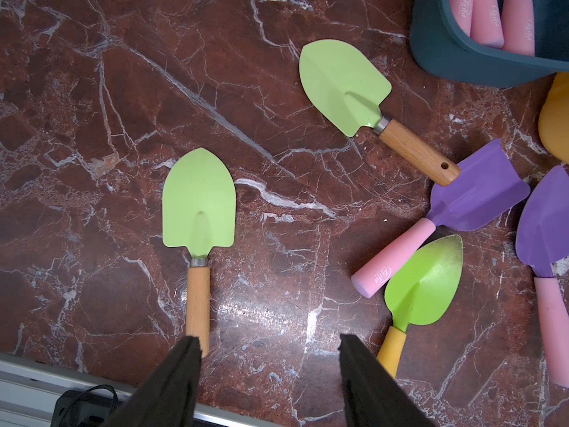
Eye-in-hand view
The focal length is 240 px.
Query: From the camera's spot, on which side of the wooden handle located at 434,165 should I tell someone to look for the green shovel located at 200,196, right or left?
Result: left
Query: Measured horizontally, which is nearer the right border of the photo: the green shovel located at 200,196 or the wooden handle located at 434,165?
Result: the wooden handle
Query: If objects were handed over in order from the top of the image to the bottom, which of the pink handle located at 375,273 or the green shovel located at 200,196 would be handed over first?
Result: the green shovel
